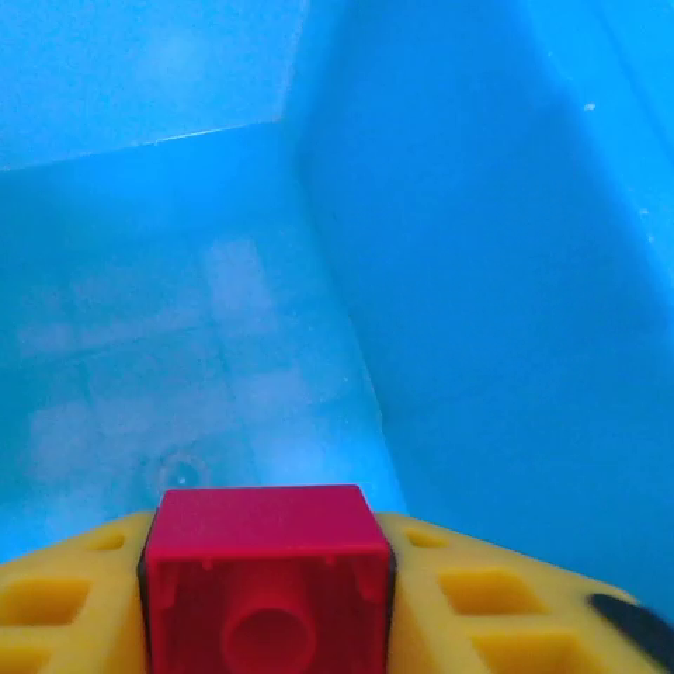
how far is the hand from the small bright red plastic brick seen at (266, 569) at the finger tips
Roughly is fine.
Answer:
1 inch
